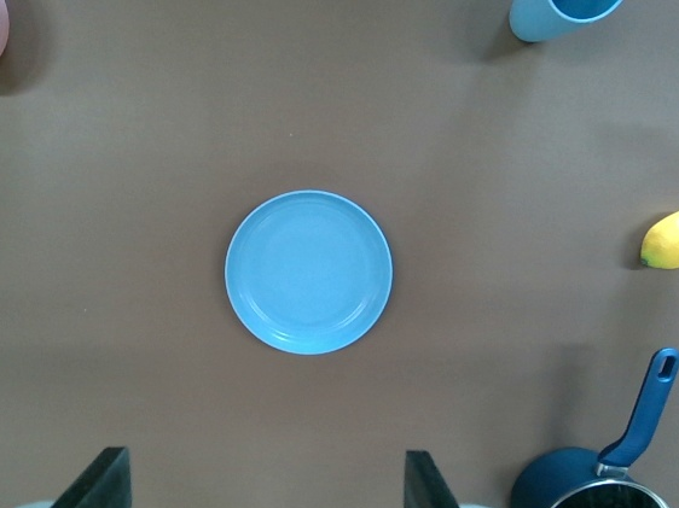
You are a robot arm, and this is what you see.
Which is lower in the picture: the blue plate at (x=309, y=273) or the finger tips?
The finger tips.

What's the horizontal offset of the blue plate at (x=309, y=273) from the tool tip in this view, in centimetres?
Right: 2.4 cm.

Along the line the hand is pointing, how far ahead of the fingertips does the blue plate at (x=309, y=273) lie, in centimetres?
41.7 cm.

